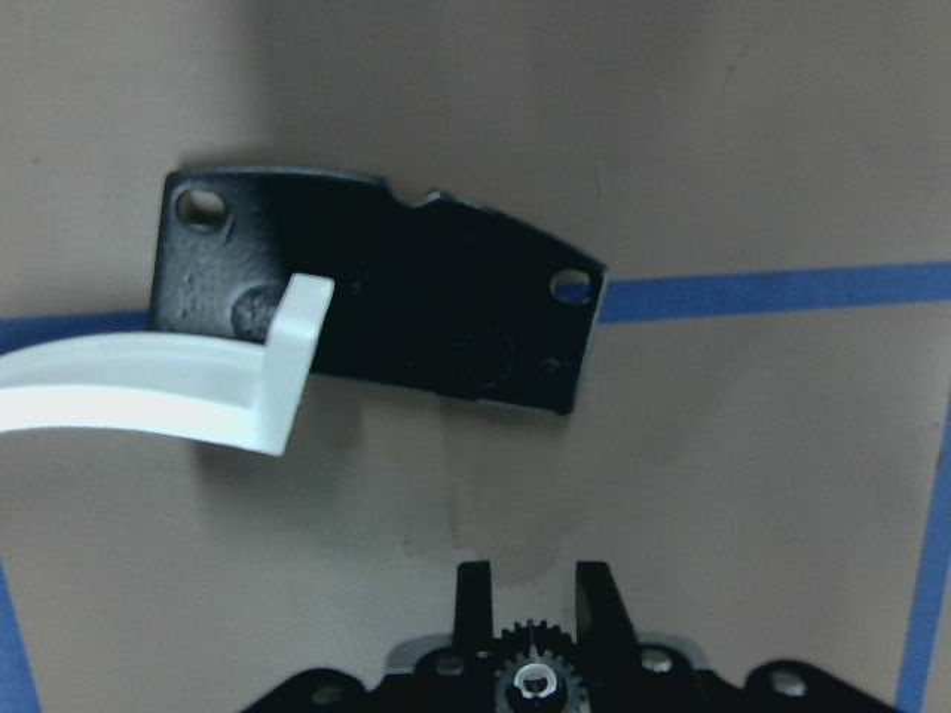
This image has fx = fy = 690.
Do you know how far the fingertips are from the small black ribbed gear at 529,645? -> That's about 2.1 centimetres.
